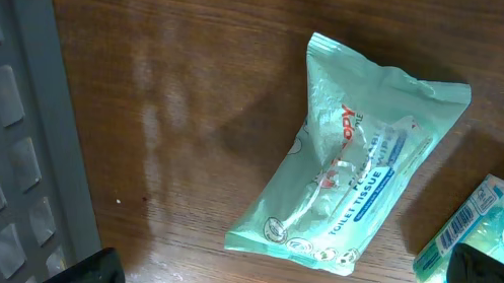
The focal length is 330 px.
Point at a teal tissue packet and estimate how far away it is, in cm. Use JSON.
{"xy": [382, 115], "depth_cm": 14.5}
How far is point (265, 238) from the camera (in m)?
0.17
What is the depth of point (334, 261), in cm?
17.7
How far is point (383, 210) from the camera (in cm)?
15.7
